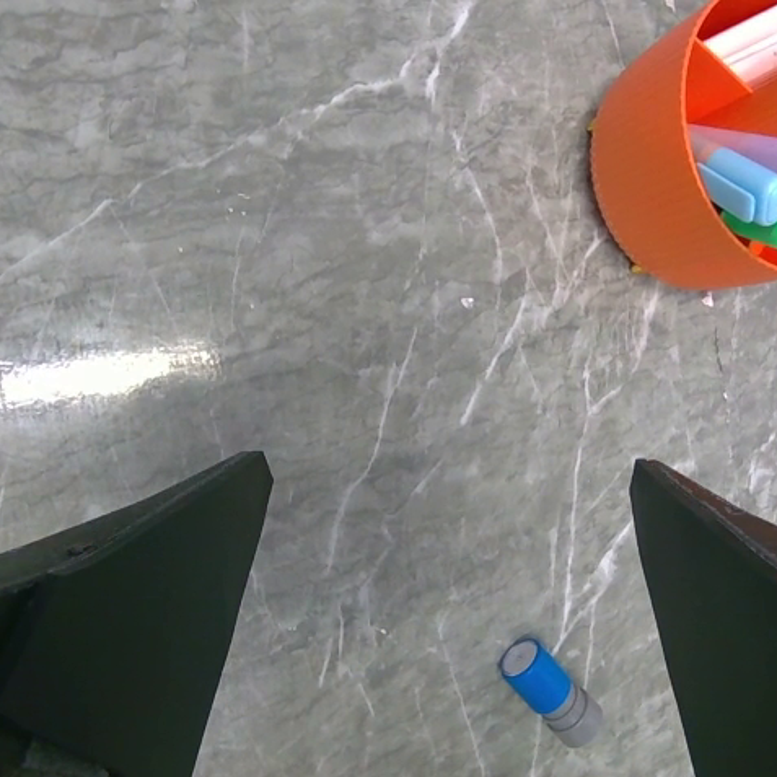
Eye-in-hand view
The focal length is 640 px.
Q1. remaining end effector advance to the orange organiser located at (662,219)? Answer in inches.
A1. Along the tool axis, the orange organiser sits beyond the tool tip by 7.8 inches.

Q2. How far in the gripper's pointing direction does the blue cap located at (531,668) lie beyond the fingertips? Answer in inches.
A2. The approach depth from the fingertips to the blue cap located at (531,668) is about 0.8 inches.

Q3. Estimate how far the marker located at (741,186) sits to the left or right of the gripper tips. Answer in inches.
A3. Centering the tool tip on the marker located at (741,186) calls for a sideways translation of 4.8 inches to the right.

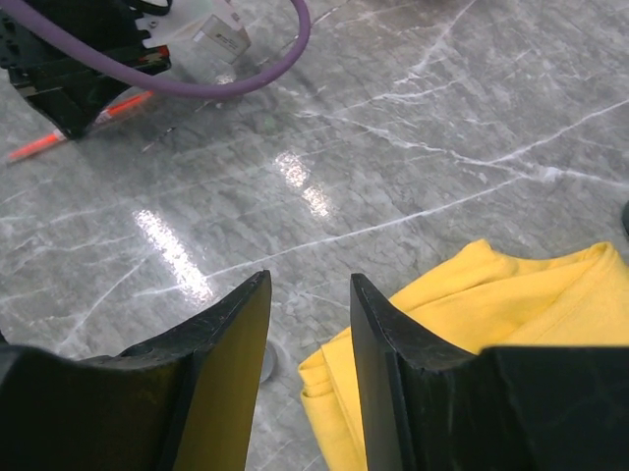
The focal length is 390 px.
Q4. remaining end effector advance to the orange marker? Answer in inches.
A4. Along the tool axis, the orange marker sits beyond the tool tip by 7.5 inches.

Q5. Estimate how far the orange marker sits to the left or right of the gripper tips. Answer in inches.
A5. Centering the tool tip on the orange marker calls for a sideways translation of 9.5 inches to the left.

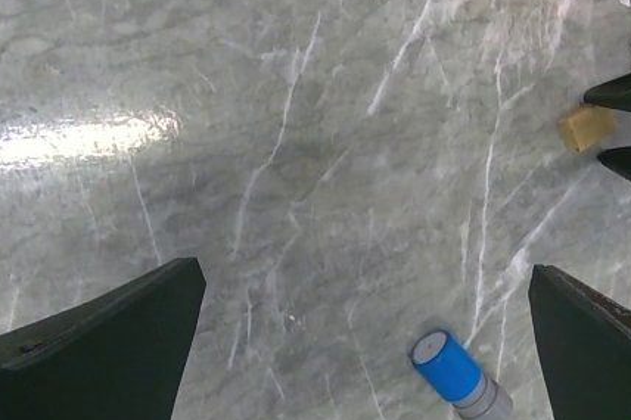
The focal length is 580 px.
Q6. remaining end effector advance to the blue cap located at (440,358)? Answer in inches.
A6. Along the tool axis, the blue cap located at (440,358) sits beyond the tool tip by 2.0 inches.

Q7. Estimate how far the blue cap located at (440,358) sits to the left or right of the gripper tips. Answer in inches.
A7. Centering the tool tip on the blue cap located at (440,358) calls for a sideways translation of 1.3 inches to the right.

